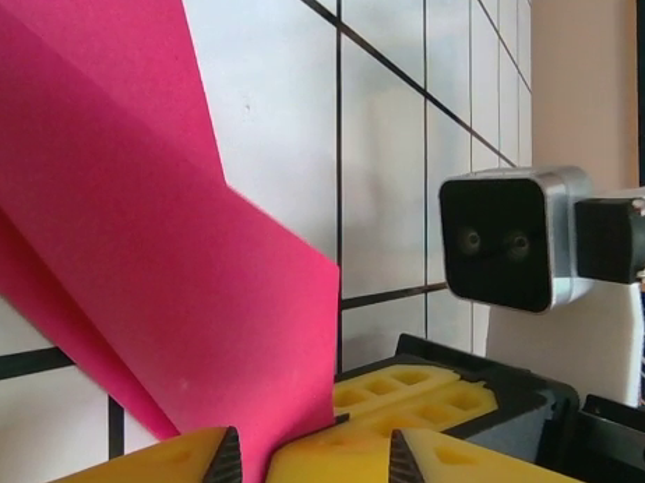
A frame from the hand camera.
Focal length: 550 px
line length point x=584, y=358 to the paper at pixel x=143, y=235: 14.1cm
point x=415, y=311 → point x=97, y=394 length: 18.8cm
depth at the paper at pixel x=143, y=235: 10.2cm
point x=295, y=349 → point x=83, y=302 length: 4.7cm
distance camera to point x=584, y=358: 17.4cm
point x=415, y=311 depth: 26.9cm
closer one (point x=420, y=316, point x=83, y=302): Point x=83, y=302
point x=295, y=349 depth value: 12.3cm
